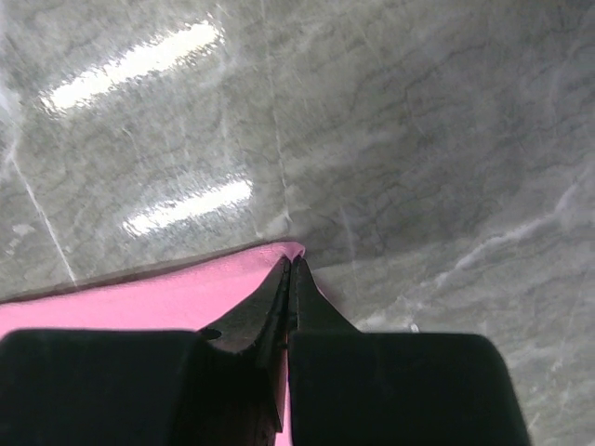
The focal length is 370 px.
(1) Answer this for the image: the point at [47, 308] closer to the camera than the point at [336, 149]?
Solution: no
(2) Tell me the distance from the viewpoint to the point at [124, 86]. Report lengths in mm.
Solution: 119
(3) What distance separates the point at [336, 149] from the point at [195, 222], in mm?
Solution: 63
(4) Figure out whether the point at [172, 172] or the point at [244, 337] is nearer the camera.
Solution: point at [244, 337]
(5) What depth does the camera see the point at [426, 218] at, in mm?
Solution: 140
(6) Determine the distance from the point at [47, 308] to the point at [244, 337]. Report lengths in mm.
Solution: 151
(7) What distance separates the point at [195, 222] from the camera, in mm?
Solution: 145
